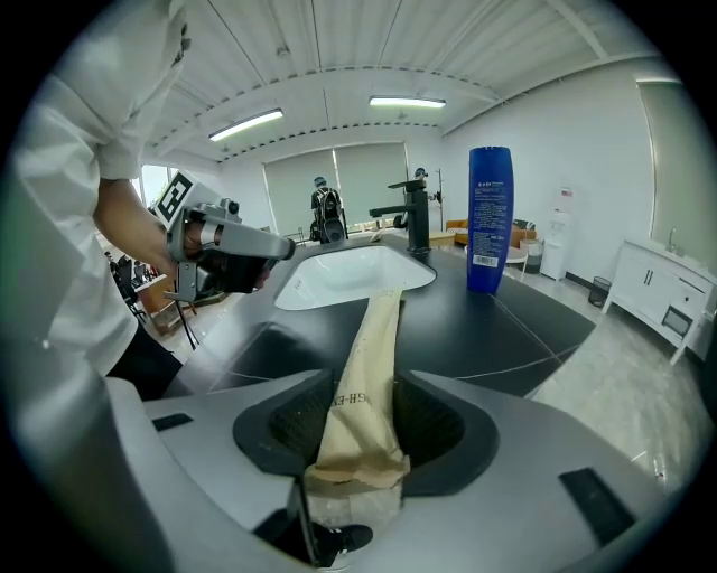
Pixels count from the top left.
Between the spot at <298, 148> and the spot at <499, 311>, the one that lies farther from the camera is the spot at <298, 148>.
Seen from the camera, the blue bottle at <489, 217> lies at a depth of 0.5 feet.
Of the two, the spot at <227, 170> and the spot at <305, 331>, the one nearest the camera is the spot at <305, 331>.
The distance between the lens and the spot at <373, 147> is 11.0 feet.
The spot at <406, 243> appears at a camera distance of 1.9 feet.
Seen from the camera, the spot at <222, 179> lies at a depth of 10.1 feet.
